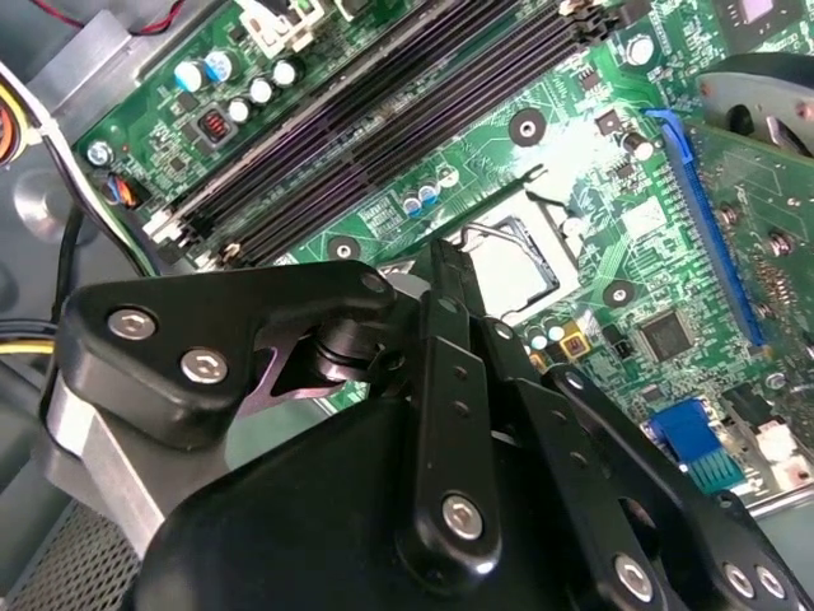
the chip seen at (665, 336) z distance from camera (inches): 8.0
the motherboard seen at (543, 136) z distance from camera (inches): 6.5
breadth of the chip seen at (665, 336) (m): 0.016
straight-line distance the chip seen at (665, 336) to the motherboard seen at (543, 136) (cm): 9.8
